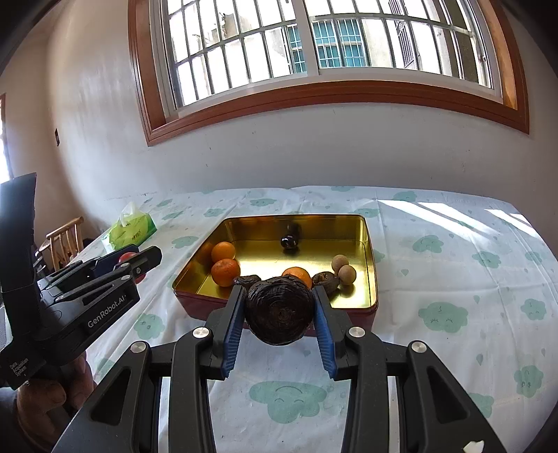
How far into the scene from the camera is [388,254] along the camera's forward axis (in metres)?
0.294

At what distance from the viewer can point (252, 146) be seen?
675 millimetres

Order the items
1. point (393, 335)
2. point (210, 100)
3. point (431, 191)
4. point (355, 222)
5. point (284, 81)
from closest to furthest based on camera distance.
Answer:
point (393, 335), point (355, 222), point (431, 191), point (284, 81), point (210, 100)

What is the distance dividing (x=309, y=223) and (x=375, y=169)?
0.382 meters

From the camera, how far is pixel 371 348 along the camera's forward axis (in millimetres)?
64

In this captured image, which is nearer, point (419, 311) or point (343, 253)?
point (419, 311)

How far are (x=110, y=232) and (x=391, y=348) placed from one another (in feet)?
1.860

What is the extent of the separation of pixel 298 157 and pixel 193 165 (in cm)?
44.6

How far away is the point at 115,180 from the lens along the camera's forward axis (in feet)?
3.542

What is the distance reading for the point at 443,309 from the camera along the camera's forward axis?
19.1 cm

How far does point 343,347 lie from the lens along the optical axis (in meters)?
0.069

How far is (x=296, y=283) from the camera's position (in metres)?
0.107

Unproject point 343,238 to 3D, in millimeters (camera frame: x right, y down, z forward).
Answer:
(107, 2, 338)

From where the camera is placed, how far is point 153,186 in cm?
96.4

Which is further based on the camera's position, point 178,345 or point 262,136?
point 262,136

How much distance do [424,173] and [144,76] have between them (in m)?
1.192

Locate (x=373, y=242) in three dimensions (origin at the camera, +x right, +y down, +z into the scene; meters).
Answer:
(0.156, 0.007, 0.324)

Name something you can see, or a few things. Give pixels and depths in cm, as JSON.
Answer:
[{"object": "dark wrinkled fruit", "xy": [279, 310], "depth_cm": 10.2}, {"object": "cloud-print cloth", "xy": [453, 279], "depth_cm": 22.1}]
